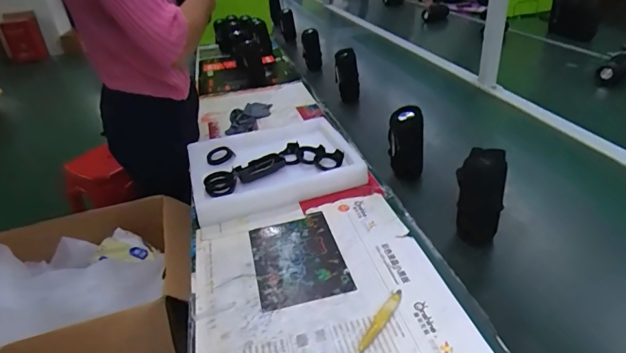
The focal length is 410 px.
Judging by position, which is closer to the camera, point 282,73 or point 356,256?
point 356,256

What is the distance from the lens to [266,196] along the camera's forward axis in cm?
82.6

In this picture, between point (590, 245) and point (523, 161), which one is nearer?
point (590, 245)

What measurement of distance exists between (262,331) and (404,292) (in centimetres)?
21.3

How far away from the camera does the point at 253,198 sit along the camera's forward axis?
2.688 ft

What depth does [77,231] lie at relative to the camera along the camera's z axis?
1028 millimetres

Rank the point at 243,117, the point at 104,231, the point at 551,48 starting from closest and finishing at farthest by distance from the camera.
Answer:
the point at 104,231, the point at 243,117, the point at 551,48

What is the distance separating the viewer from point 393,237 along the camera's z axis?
711mm

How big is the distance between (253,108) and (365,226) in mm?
680

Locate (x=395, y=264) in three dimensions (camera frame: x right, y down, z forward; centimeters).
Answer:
(13.3, 14.2, 66.5)

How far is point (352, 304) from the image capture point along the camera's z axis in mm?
602

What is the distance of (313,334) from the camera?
564 millimetres

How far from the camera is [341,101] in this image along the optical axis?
1.373 meters

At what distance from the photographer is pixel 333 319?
0.580m

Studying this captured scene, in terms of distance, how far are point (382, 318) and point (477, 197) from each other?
27.1cm

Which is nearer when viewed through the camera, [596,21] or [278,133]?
[278,133]

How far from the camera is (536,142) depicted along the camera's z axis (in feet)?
3.719

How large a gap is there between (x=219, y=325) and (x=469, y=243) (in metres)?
0.445

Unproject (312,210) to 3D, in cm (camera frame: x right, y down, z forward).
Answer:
(-0.2, 6.7, 81.5)

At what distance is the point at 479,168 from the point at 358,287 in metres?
0.275

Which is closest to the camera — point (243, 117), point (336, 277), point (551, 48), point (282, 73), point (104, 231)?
point (336, 277)

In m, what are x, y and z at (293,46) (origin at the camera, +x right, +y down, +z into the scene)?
(-0.110, -0.724, 2.297)

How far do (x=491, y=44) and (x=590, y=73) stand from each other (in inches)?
14.78
